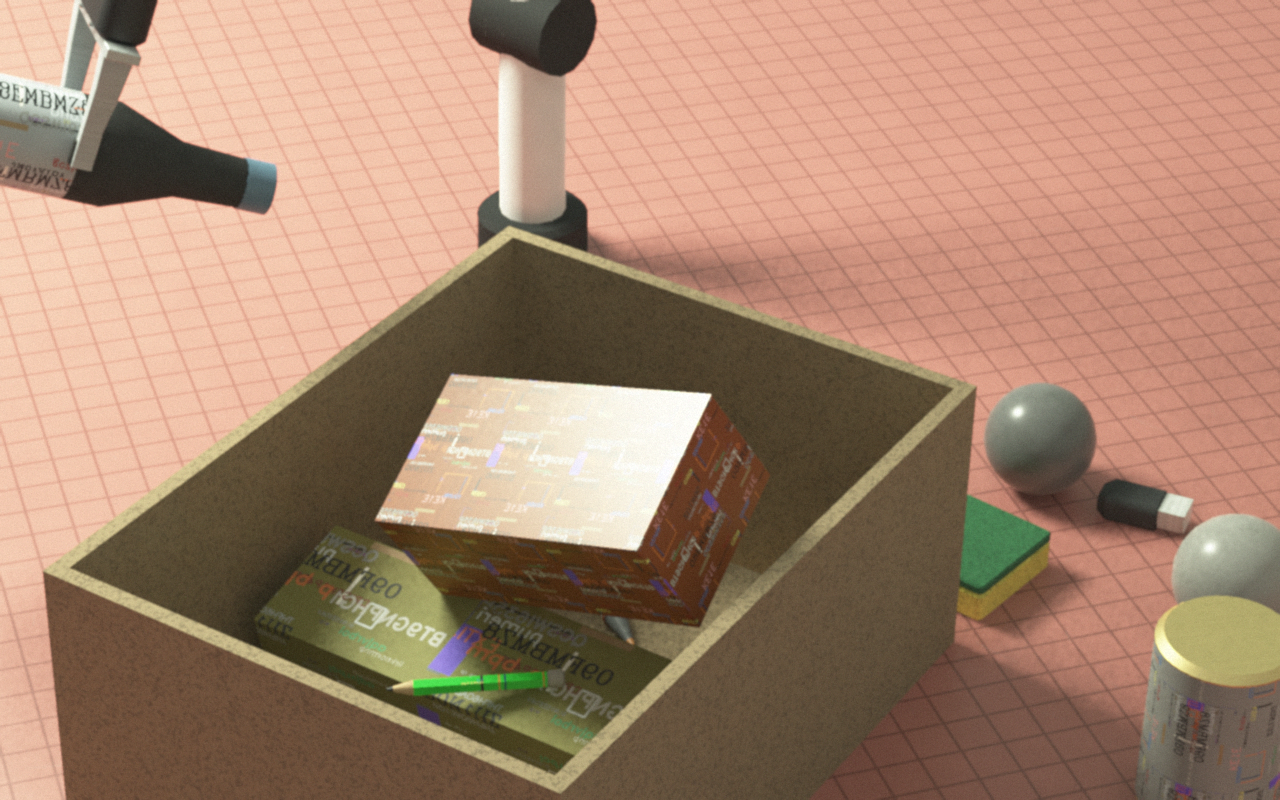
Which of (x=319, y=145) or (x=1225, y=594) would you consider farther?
(x=319, y=145)

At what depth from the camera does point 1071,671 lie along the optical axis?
5.904 feet

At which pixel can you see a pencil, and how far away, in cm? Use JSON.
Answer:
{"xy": [482, 683], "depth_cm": 163.5}

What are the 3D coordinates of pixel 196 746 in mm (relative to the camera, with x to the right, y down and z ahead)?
(-214, 167, 1572)

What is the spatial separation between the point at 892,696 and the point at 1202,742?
191 mm

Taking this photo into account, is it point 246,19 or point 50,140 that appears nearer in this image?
point 50,140

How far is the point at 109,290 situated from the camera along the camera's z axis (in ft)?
6.949

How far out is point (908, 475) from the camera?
1683 mm

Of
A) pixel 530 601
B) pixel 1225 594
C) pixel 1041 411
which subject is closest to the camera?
pixel 530 601

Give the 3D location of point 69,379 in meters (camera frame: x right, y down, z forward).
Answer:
(-0.355, -0.013, 2.028)

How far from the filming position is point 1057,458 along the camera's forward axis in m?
1.902

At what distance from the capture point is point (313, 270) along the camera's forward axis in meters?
2.144

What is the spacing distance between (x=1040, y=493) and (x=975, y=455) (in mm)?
65

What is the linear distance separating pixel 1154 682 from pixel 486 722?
13.37 inches

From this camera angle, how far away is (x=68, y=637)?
1.588 metres

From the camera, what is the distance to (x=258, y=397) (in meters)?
2.015

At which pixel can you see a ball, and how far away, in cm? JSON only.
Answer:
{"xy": [1230, 561], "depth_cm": 178.2}

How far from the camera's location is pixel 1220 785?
165.5 centimetres

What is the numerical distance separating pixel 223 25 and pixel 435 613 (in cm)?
87.0
